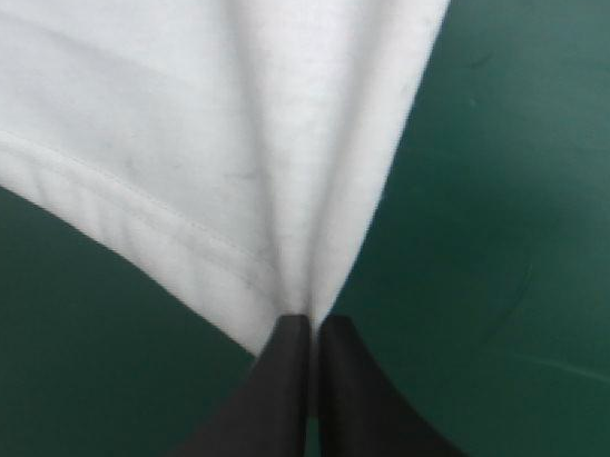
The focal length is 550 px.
- shallower of the T-shirt near (x=210, y=126) and the point at (x=110, y=345): the T-shirt near (x=210, y=126)
- shallower of the point at (x=527, y=55) and the point at (x=230, y=365): the point at (x=527, y=55)
- shallower of the point at (x=538, y=83) and the point at (x=50, y=229): the point at (x=538, y=83)
- point-to-point distance the point at (x=527, y=55)–the T-shirt near (x=210, y=126): 8.5 cm
